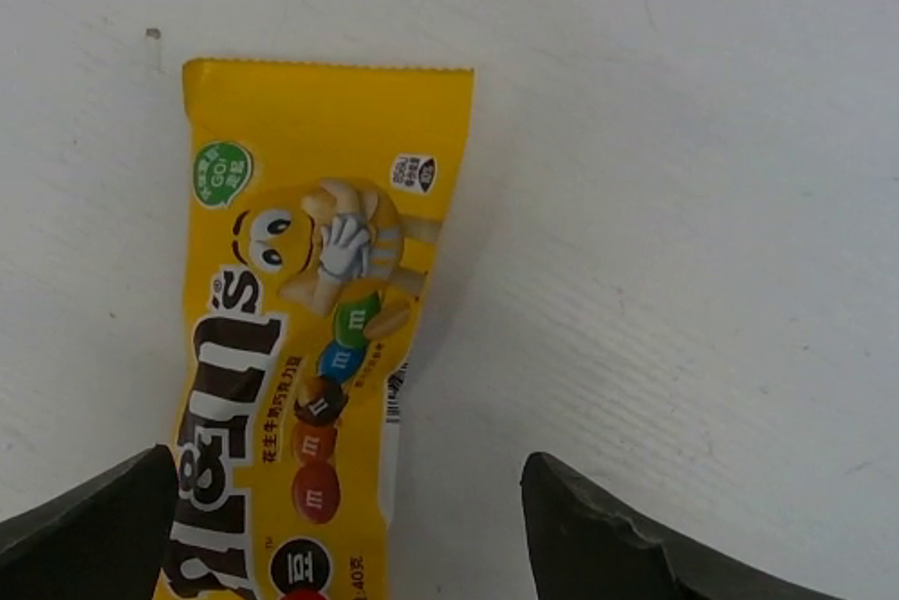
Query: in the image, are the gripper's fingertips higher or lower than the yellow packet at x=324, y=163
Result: lower
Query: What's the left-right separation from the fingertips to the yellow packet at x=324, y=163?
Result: 0.5 centimeters to the left
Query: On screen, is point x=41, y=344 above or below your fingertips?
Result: above
